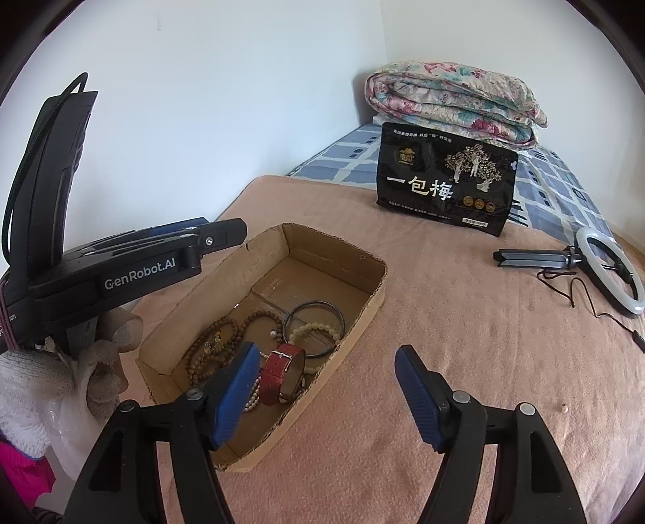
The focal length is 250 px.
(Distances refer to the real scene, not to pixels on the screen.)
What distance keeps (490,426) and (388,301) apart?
0.790ft

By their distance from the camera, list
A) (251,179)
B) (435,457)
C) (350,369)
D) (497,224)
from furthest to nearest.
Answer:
(251,179) → (497,224) → (350,369) → (435,457)

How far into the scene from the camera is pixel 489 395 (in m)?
0.199

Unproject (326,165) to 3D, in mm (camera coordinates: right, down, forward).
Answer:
(5, -314, 628)

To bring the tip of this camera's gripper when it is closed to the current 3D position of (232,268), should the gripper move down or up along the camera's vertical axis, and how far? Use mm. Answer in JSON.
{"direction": "up", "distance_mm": 51}

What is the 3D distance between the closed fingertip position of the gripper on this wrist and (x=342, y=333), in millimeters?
144

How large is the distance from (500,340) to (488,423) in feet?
0.769

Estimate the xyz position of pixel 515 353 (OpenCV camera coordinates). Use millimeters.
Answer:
(227, 87, 221)

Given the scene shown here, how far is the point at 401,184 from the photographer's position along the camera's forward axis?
1.227 ft

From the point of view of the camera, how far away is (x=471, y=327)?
0.840 feet

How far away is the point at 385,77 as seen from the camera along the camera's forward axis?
0.689m

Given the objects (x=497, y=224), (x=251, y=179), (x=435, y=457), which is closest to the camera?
(x=435, y=457)

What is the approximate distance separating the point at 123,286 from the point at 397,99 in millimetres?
1044

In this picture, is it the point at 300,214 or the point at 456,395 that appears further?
the point at 300,214

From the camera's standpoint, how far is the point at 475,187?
0.328m

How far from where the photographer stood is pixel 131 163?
276mm

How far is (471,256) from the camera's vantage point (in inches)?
12.99

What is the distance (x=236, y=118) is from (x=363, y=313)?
487 mm

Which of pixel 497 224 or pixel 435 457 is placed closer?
pixel 435 457

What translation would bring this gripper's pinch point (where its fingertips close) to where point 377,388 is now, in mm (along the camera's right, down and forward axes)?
(53, 73, 101)

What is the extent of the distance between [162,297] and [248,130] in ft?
1.310

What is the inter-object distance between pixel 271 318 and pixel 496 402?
280 mm

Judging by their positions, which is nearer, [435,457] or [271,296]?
[435,457]

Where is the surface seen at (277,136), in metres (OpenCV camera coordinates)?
(-0.123, -0.370, 0.556)

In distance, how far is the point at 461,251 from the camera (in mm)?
339

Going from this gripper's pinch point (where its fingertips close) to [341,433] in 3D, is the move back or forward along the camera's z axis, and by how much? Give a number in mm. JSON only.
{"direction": "forward", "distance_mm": 74}

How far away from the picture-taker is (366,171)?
1.855 feet
